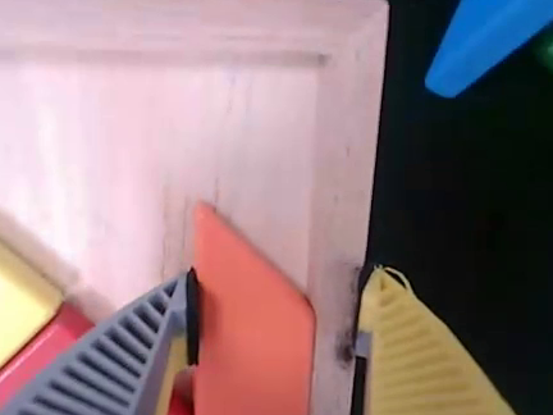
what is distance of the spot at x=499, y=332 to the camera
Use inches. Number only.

5.7

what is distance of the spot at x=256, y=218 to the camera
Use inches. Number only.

5.1

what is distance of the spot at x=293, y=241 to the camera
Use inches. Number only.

5.2

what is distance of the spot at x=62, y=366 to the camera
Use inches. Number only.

3.7

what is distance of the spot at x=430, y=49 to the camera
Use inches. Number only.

4.8

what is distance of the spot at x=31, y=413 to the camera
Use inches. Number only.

3.4

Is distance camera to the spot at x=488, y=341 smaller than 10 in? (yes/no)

Yes.

